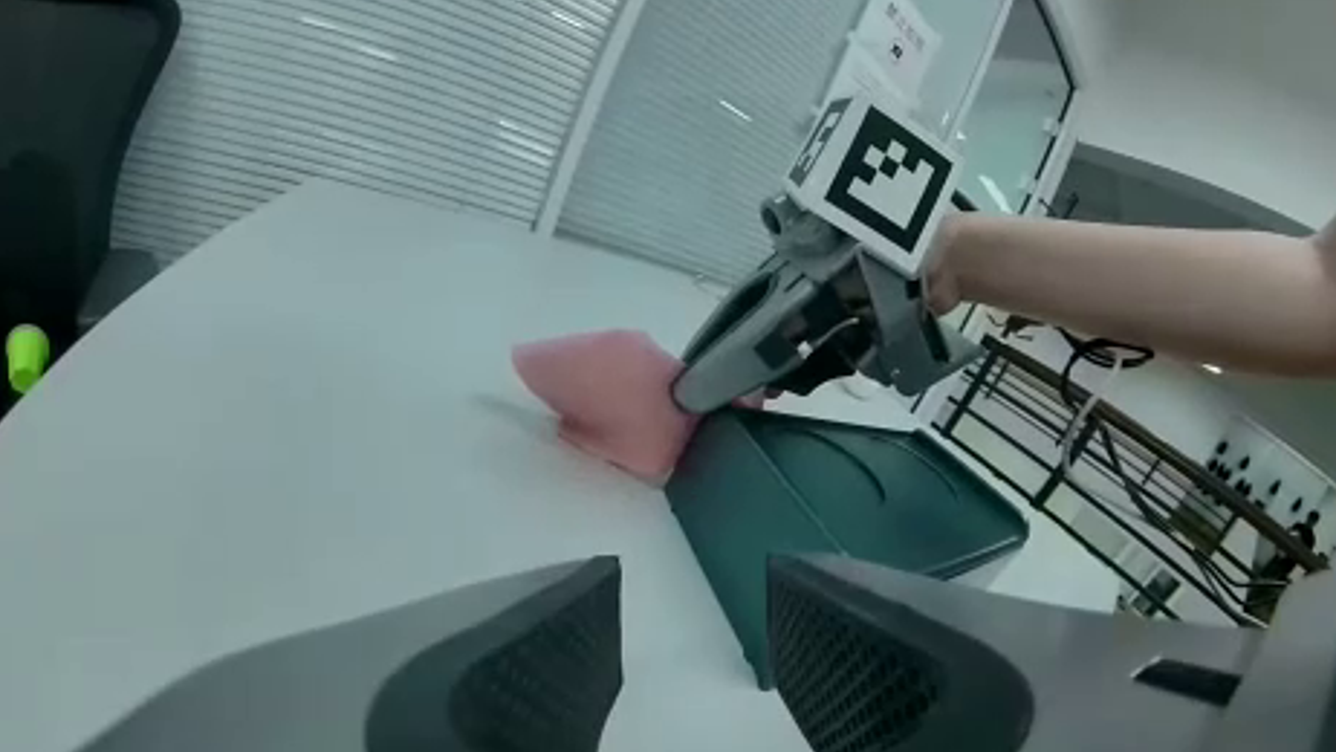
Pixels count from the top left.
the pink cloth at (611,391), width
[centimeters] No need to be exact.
about 12 cm
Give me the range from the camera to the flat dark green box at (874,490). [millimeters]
about 253 mm
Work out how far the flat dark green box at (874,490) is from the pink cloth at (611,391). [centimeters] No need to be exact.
about 17 cm
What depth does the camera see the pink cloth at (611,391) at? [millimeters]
about 262 mm
